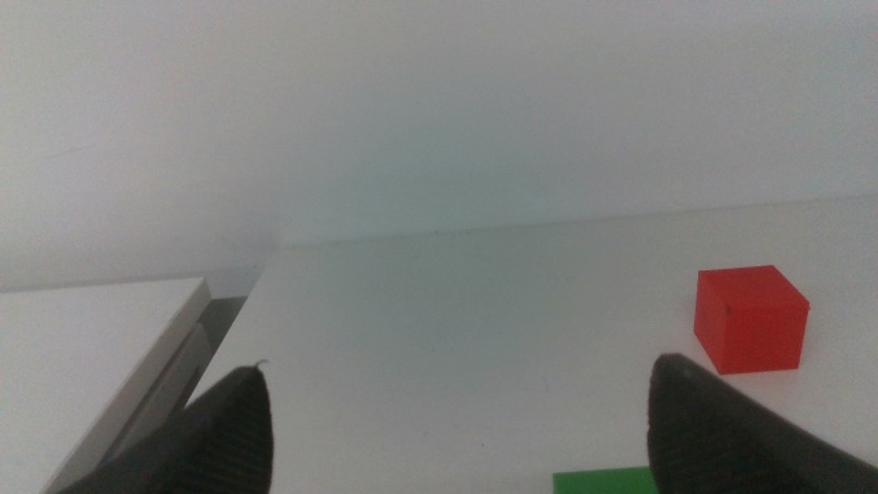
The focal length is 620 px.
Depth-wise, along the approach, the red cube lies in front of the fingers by 0.25 metres.
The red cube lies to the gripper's right.
